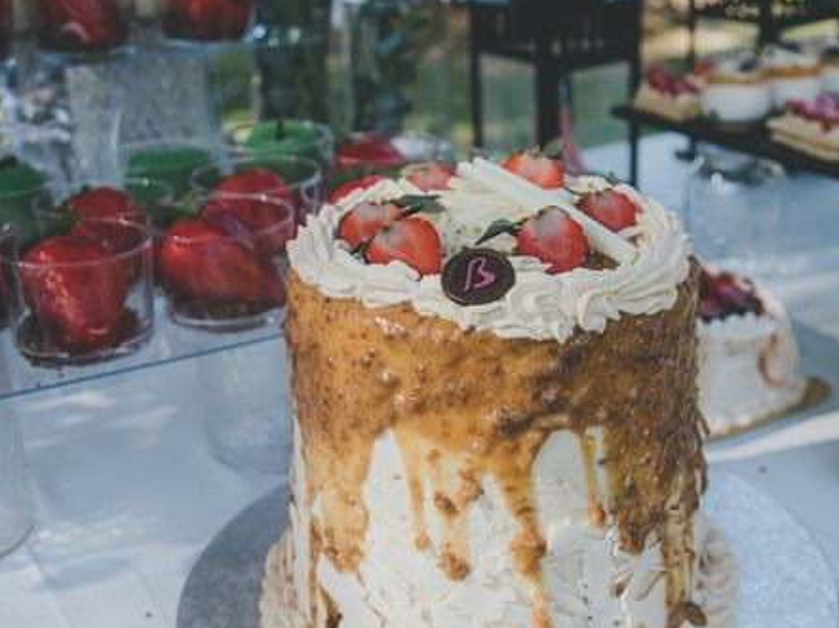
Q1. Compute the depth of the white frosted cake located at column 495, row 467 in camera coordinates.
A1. 0.857 m

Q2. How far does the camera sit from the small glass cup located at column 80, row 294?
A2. 0.959 m

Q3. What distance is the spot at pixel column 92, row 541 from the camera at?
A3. 1.072 m

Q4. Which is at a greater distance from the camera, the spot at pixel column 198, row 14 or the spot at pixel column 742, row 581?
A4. the spot at pixel column 198, row 14

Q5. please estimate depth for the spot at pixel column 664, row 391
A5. 0.880 m

